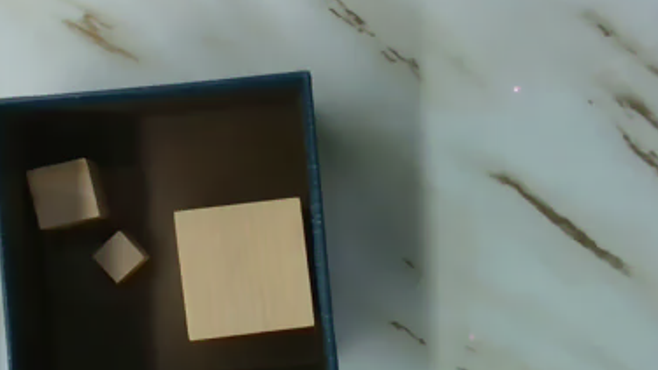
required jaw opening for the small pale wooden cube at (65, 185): 3.3 centimeters.
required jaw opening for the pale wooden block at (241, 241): 5.9 centimeters.
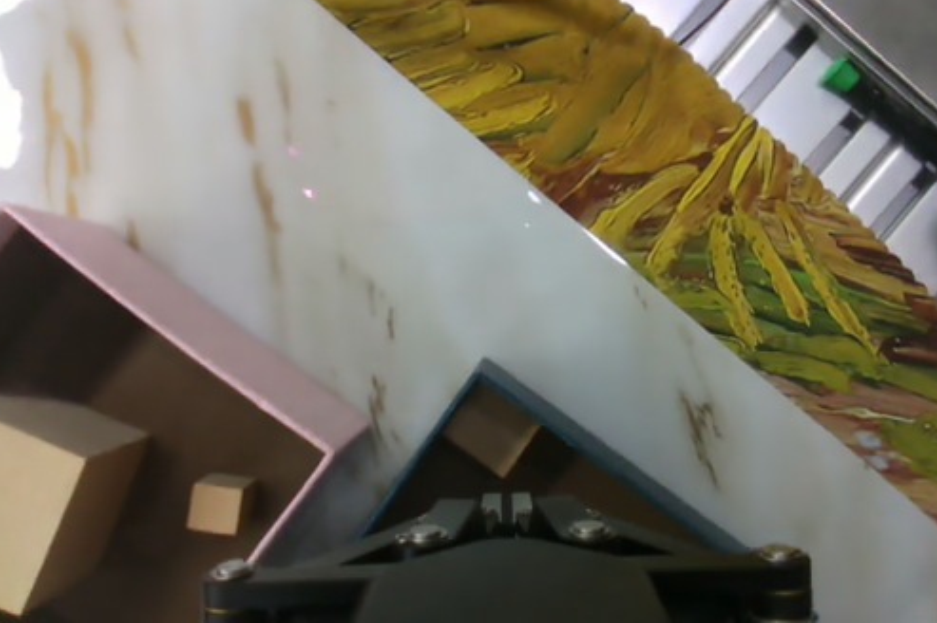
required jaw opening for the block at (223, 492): 2.4 centimeters.
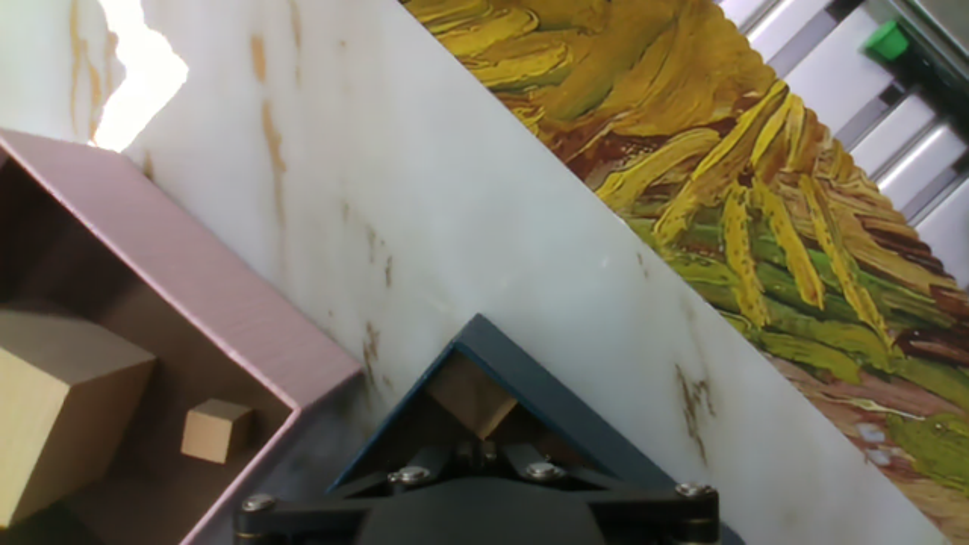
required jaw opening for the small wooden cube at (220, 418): 2.6 centimeters.
